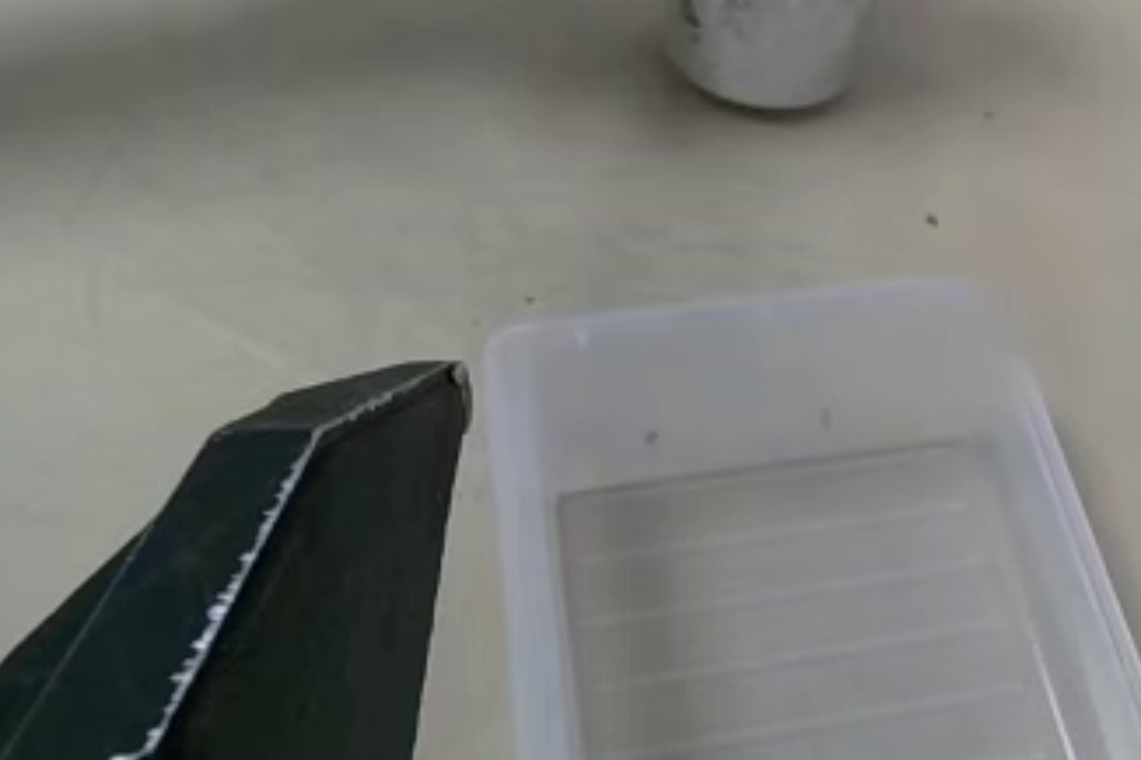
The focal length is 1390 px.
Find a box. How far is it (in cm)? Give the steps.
Position in the image: (820, 597)
Endpoints: (510, 637), (1099, 553)
Apparent span = √((1099 - 510)² + (637 - 553)²) = 595 px
True span ≈ 11.1 cm
Distance from the camera = focal length × true span / apparent span = 1390 × 11.1 / 595 = 25.9 cm
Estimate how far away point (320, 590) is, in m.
0.073
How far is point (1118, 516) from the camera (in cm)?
27.6
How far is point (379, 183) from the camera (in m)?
0.319
